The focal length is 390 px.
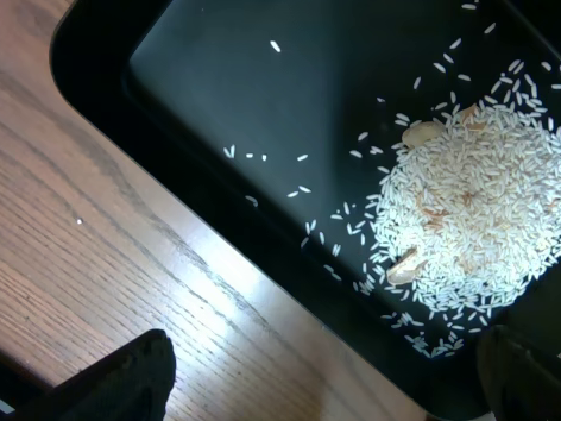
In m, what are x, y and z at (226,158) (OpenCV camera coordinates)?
(-0.029, -0.028, 0.216)

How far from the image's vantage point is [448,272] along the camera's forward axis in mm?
209

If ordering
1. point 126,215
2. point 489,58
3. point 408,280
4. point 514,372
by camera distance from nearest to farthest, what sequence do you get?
point 514,372
point 489,58
point 408,280
point 126,215

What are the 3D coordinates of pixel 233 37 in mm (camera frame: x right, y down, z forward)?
(-24, -89, 203)

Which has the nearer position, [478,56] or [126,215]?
[478,56]

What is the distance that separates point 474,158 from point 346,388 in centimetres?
15.8

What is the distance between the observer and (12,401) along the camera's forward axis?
257 millimetres

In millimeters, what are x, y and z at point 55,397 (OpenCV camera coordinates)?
(-37, 31, 68)

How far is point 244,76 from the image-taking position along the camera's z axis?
206 mm

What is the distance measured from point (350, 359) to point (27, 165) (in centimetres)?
22.1

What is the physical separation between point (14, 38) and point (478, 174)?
0.849ft

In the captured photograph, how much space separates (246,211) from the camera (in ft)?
0.712

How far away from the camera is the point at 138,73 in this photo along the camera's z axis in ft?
0.702

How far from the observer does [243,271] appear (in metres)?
0.231

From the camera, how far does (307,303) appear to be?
7.29 inches

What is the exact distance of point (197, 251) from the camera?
23.3 centimetres

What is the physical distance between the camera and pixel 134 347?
85mm

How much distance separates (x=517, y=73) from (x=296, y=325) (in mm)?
185

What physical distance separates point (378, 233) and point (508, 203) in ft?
0.235

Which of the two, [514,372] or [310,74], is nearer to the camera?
[514,372]

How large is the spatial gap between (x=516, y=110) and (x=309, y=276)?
140 millimetres

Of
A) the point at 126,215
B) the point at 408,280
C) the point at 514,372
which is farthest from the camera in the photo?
the point at 126,215
